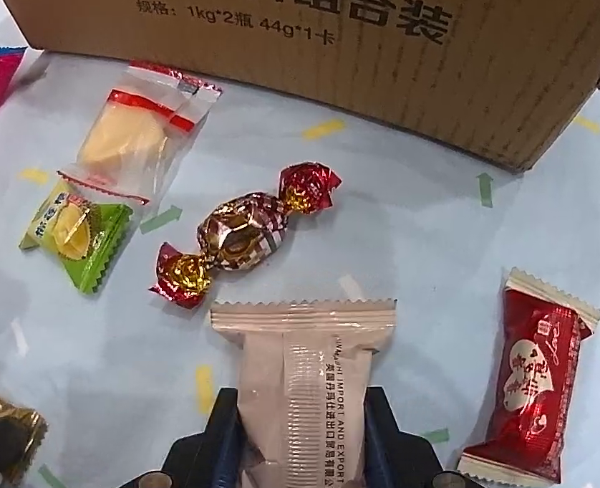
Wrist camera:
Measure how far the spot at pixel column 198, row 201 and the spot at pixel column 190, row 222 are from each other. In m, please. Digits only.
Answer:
0.008
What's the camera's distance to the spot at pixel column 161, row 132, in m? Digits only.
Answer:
0.148
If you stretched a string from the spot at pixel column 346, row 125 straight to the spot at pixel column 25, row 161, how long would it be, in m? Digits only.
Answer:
0.132
